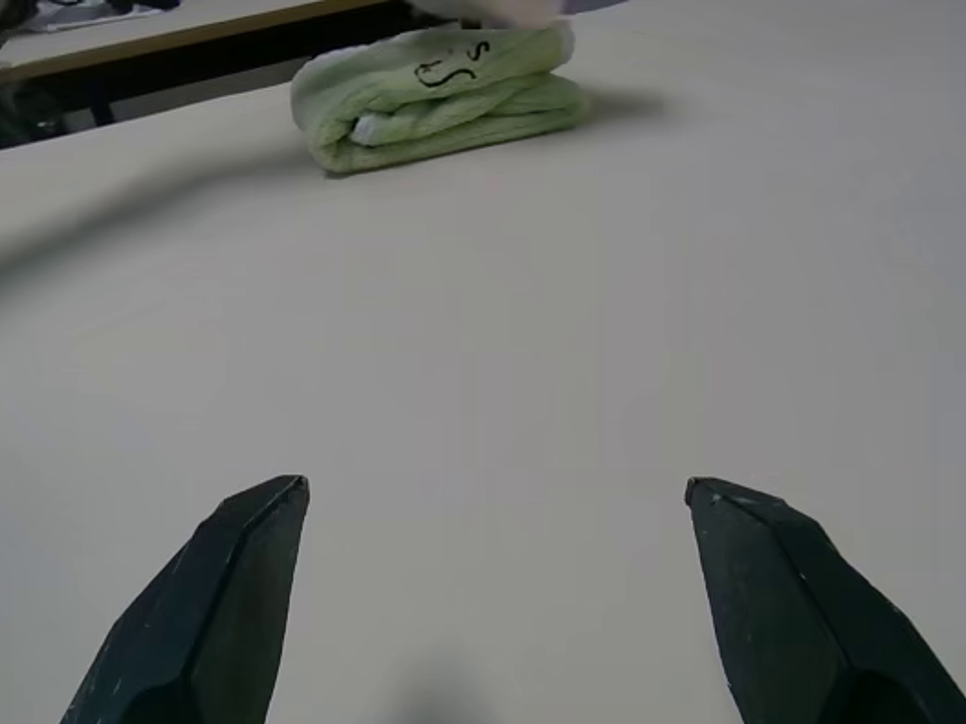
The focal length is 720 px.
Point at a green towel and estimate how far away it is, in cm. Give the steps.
Location: (415, 96)
Edges: (296, 120), (558, 65)
Apparent span = √((558 - 296)² + (120 - 65)²) = 268 px
True span ≈ 16.0 cm
Distance from the camera = focal length × true span / apparent span = 720 × 16.0 / 268 = 43.0 cm
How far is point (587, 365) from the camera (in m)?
0.243
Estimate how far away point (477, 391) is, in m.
0.239
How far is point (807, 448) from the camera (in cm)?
20.3
